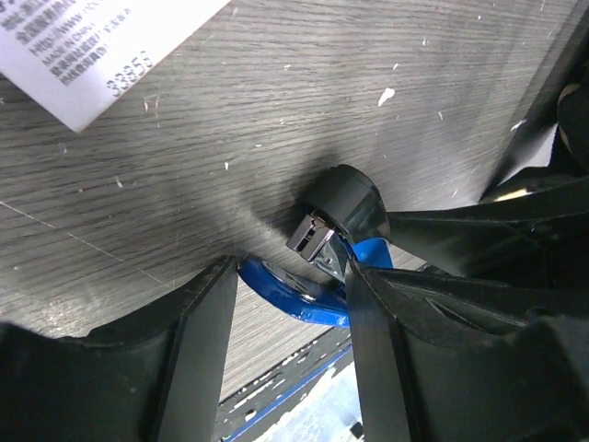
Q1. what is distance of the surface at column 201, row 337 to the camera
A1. 3.7 inches.

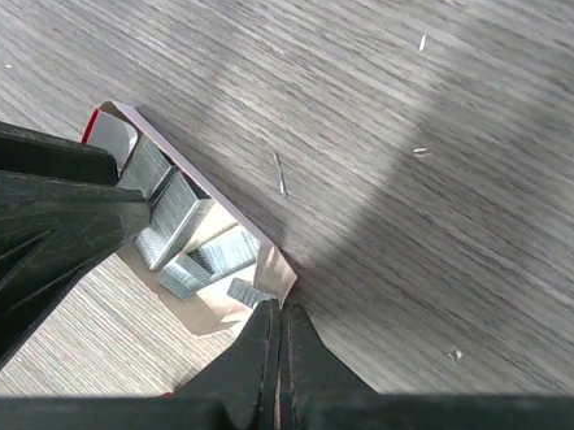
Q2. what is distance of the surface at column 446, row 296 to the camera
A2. 5.1 inches.

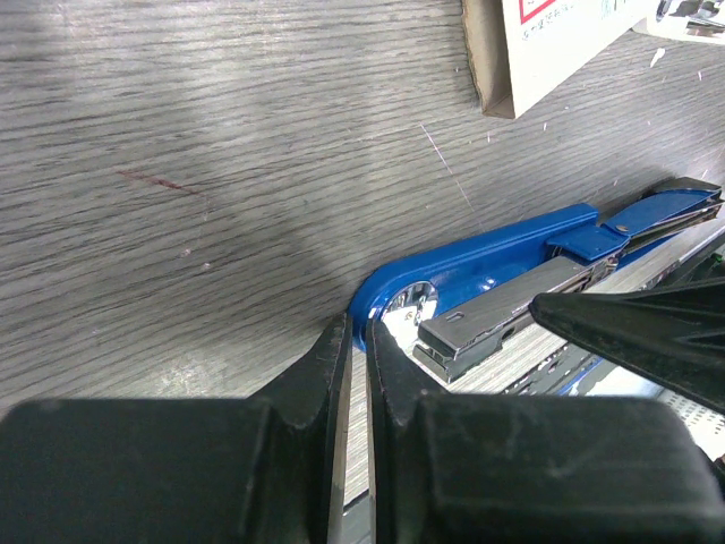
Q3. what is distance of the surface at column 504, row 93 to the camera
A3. 5.0 inches.

